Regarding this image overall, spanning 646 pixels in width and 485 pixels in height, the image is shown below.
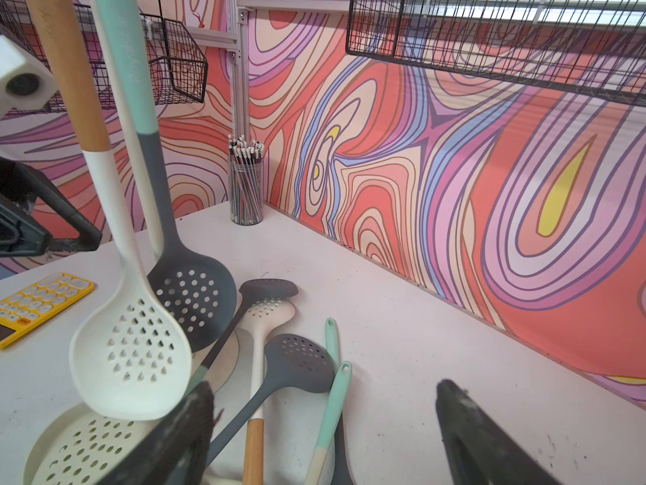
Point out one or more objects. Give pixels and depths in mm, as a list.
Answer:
- yellow calculator [24, 308]: 417 mm
- grey skimmer [191, 294]: 310 mm

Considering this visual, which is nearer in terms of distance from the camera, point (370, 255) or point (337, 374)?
point (337, 374)

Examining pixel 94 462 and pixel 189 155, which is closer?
pixel 94 462

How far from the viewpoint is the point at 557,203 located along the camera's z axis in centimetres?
43.3

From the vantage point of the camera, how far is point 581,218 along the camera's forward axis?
0.422 metres

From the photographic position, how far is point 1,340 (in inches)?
14.49

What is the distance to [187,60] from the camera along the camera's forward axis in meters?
0.543

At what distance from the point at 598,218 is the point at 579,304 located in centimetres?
13.9

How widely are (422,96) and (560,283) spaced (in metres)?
0.390

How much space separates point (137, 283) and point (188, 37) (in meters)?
0.545

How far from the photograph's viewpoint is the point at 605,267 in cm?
42.1

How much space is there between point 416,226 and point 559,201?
23.8 centimetres

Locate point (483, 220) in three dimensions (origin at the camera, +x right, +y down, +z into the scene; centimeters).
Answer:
(30.0, -3.9, 50.8)

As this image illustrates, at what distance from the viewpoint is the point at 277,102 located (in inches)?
27.88

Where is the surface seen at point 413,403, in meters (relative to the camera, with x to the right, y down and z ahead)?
(0.128, 0.214, 0.386)

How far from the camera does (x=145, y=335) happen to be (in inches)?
10.31

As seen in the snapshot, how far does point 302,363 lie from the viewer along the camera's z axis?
352mm

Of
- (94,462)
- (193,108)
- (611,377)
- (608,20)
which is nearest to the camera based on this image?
(94,462)
